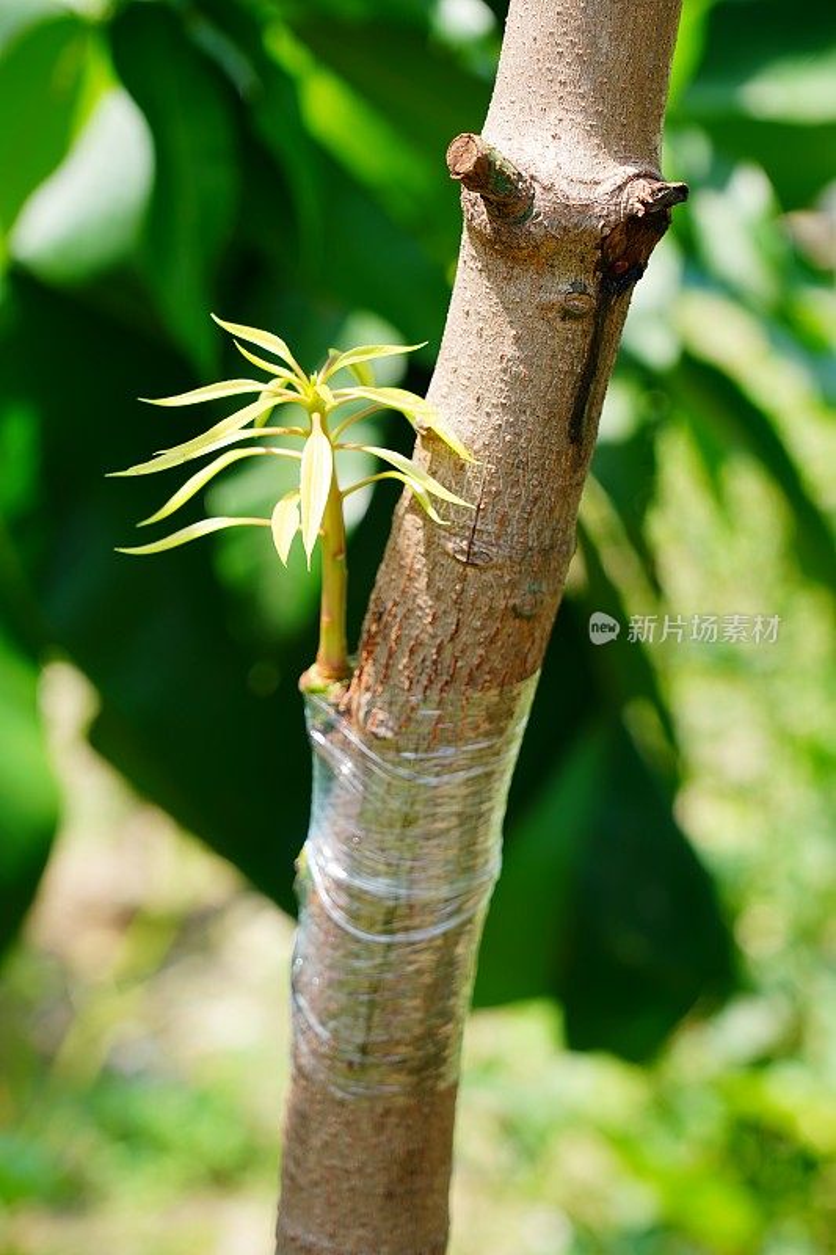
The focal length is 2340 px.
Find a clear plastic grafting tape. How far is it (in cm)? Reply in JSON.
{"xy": [397, 890], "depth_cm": 65.0}
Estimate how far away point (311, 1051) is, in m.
0.675
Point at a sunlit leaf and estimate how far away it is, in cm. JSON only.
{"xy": [206, 440], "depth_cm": 58.4}
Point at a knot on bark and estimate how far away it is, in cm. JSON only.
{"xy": [637, 229], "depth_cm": 57.6}
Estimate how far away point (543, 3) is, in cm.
58.7
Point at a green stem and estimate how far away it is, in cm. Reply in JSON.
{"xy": [333, 592], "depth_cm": 62.2}
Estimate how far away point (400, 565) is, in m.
0.618
